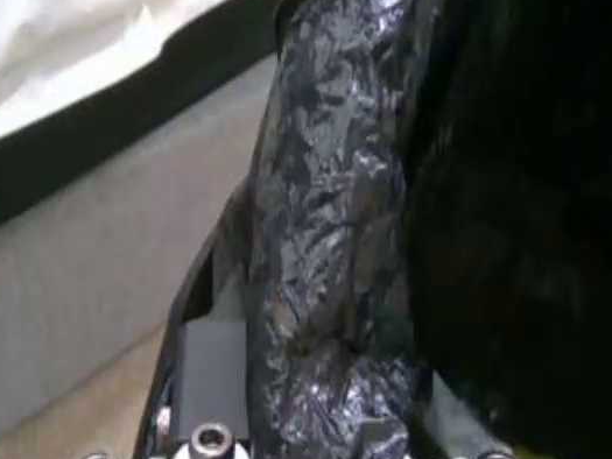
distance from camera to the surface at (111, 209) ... 50.9 cm.
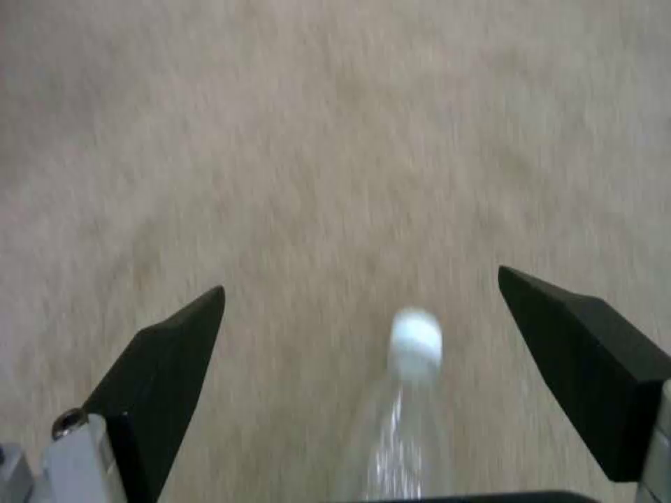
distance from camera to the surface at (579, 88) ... 38.3 cm.
